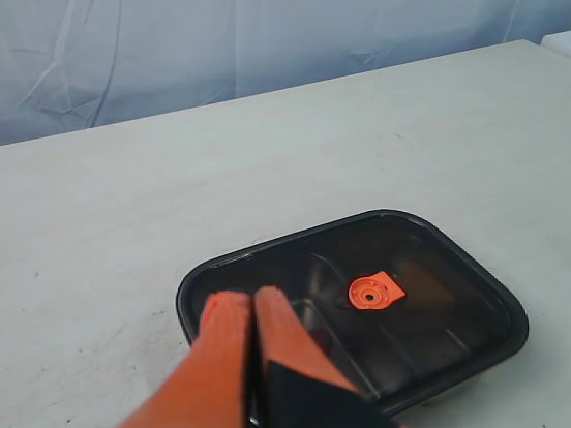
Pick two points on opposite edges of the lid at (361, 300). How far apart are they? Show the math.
Real span ≈ 19.1 cm
Edge pixels: (234, 253), (509, 355)
Span in the image = √((509 − 234)² + (355 − 253)²) = 293 px
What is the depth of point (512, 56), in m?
0.876
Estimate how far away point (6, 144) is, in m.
0.651
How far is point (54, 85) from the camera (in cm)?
63.8
